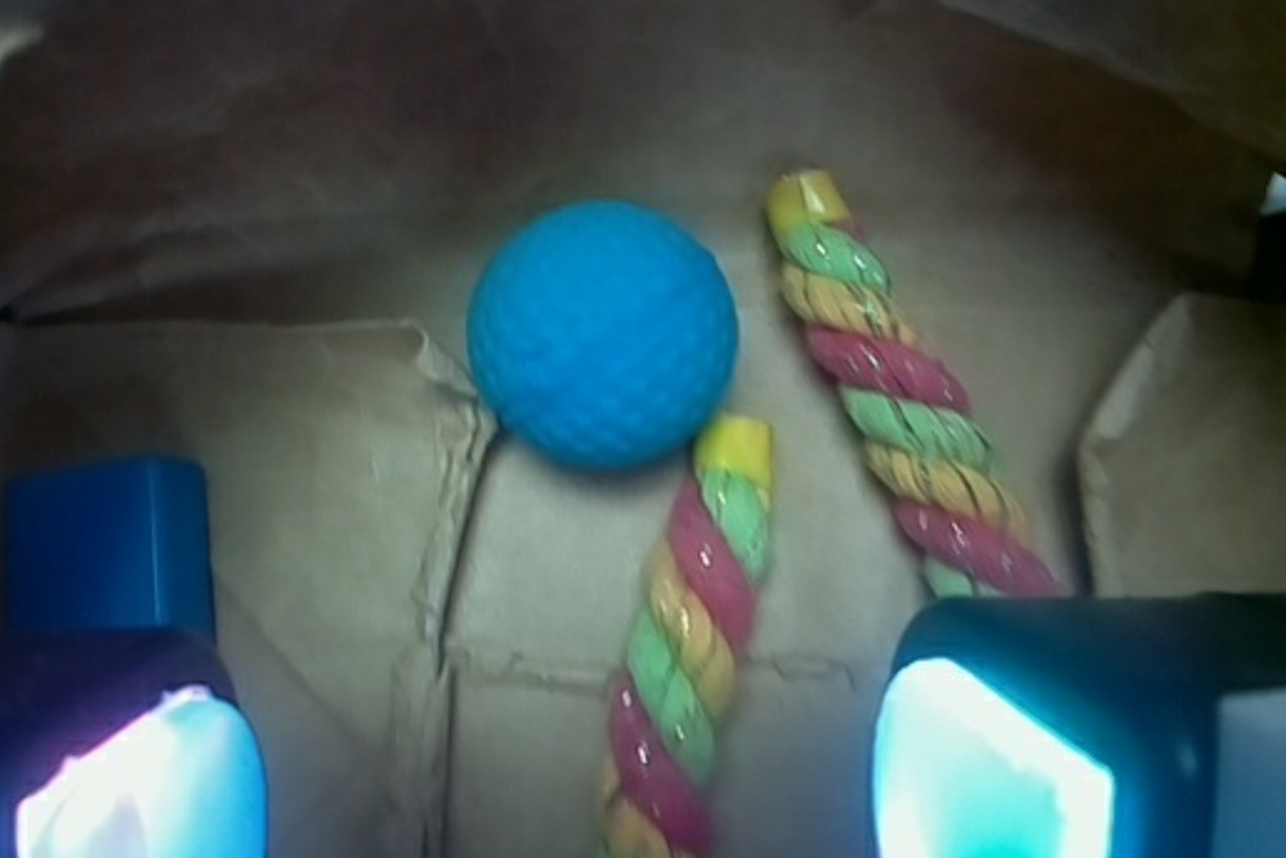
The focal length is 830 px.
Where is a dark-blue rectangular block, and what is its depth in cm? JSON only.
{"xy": [108, 544], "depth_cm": 12.9}
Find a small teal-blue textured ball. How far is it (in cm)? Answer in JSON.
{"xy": [601, 335], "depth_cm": 11.0}
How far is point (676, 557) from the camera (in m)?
0.12
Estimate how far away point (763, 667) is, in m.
0.13
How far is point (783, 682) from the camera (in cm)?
13.0
